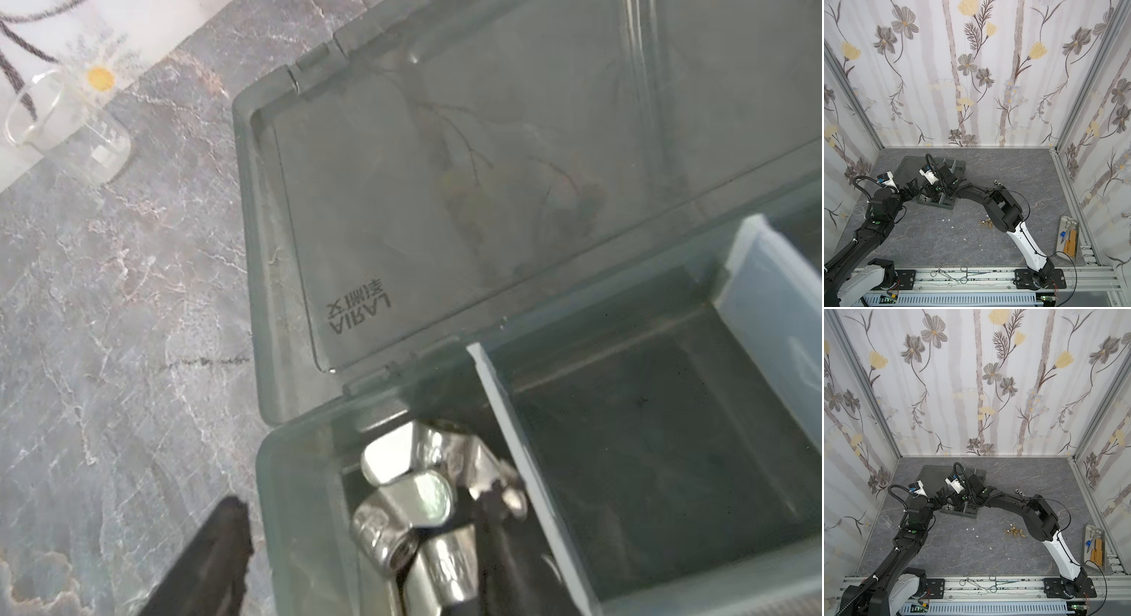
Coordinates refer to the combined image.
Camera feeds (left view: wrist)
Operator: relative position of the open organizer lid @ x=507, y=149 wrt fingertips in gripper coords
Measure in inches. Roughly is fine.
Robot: 3 inches right; 1 inch up; 6 inches forward
